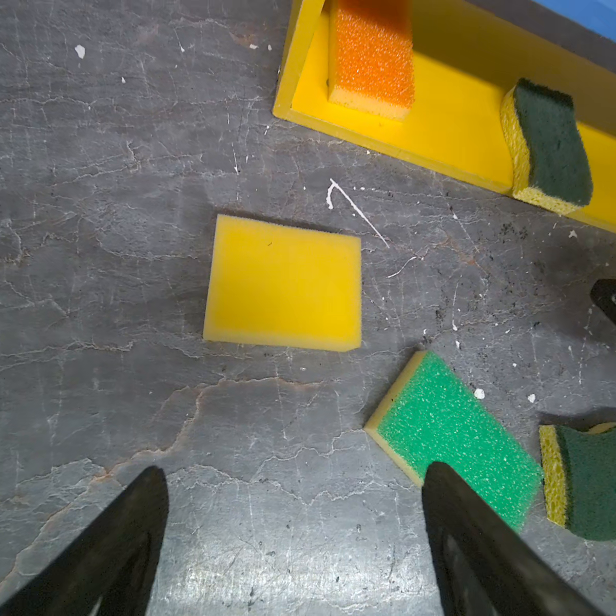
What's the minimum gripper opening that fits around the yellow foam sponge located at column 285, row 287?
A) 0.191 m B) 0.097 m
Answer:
B
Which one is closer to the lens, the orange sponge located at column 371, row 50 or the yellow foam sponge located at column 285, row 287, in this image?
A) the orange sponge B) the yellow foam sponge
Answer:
B
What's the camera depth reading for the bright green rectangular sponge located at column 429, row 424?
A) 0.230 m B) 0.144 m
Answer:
A
